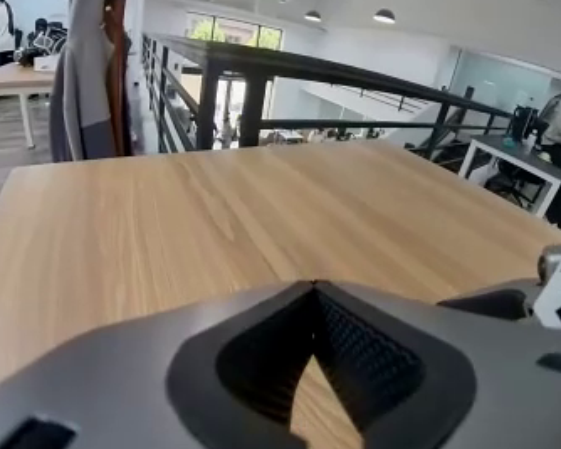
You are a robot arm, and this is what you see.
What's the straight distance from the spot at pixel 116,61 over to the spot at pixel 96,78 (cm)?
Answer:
roughly 8.1 cm
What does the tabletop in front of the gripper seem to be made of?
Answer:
It seems to be made of light brown wood or a wood-look laminate.
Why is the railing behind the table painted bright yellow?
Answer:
The railing isn't bright yellow; it's black.
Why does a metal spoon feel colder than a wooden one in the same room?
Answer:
Metal conducts heat away from your hand faster than wood does, so it feels colder even at the same temperature.
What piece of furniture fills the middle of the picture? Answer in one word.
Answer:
Table
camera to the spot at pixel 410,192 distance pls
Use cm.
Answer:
roughly 58.5 cm
